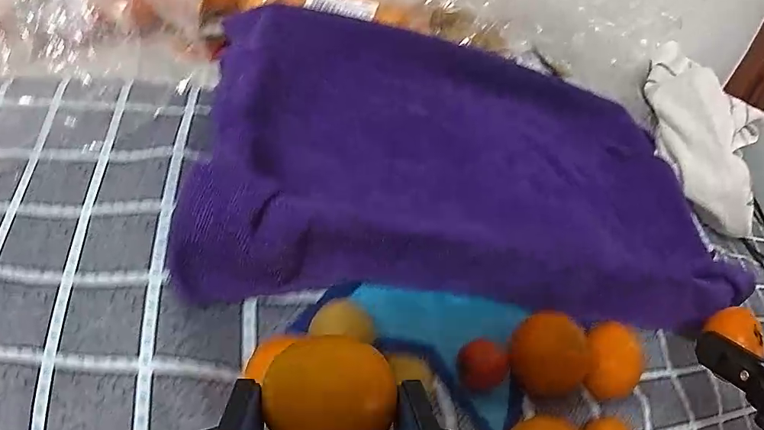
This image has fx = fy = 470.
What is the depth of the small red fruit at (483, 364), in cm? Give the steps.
True size: about 2.3 cm
Edges: (483, 338), (483, 391)
Size in pixels = 391 - 338 = 53 px
Depth = focal length * true size / size in pixels = 470 * 2.3 / 53 = 20.4 cm
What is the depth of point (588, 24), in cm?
39.1
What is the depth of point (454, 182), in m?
0.273
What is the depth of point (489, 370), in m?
0.189
